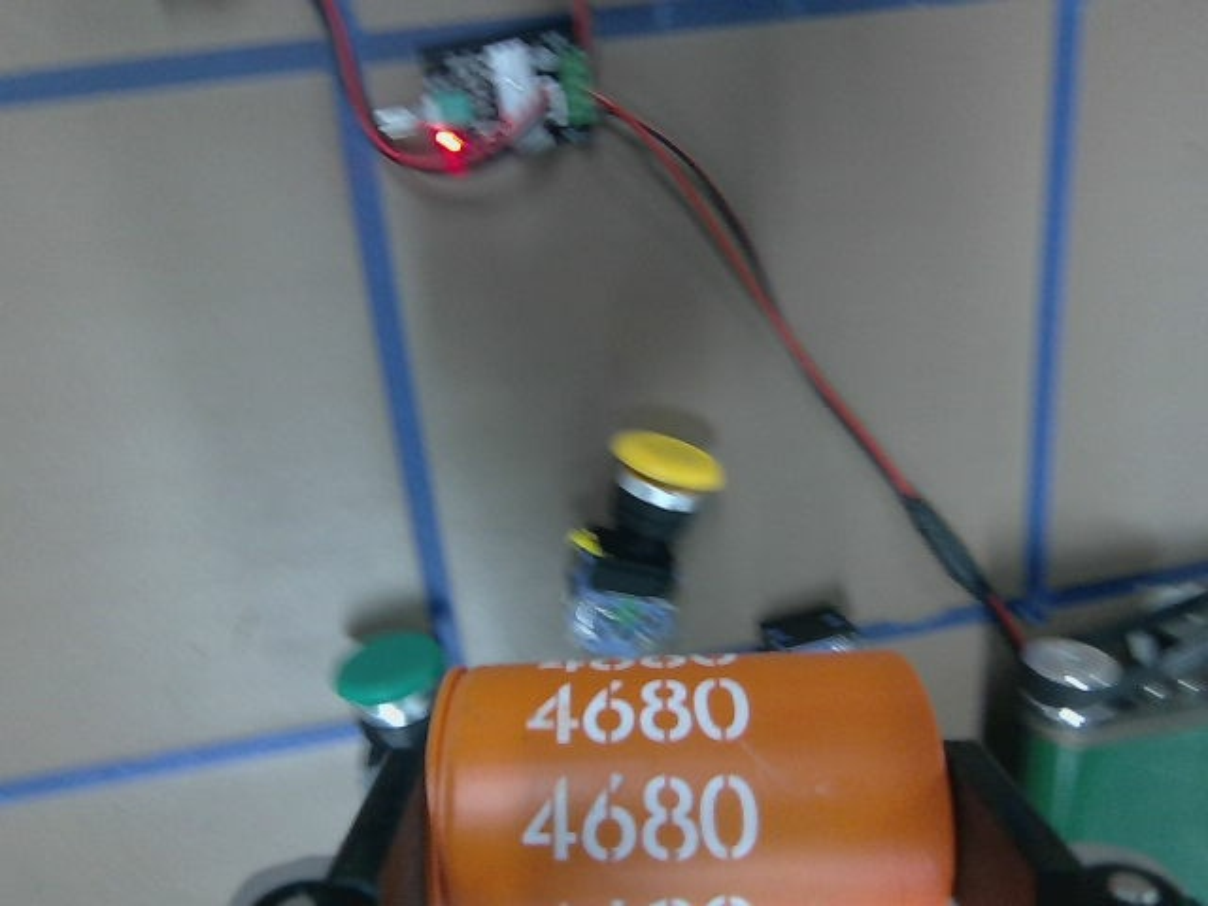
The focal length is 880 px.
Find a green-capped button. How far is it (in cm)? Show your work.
Position in the image: (401, 665)
Opposite edges: (336, 681), (443, 655)
Apparent span = √((443 - 336)² + (681 - 655)²) = 110 px
Actual span ≈ 3.7 cm
Distance from the camera = focal length × actual span / apparent span = 880 × 3.7 / 110 = 29.6 cm
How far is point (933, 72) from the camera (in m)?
0.300
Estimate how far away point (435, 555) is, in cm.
32.3
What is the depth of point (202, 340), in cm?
28.8
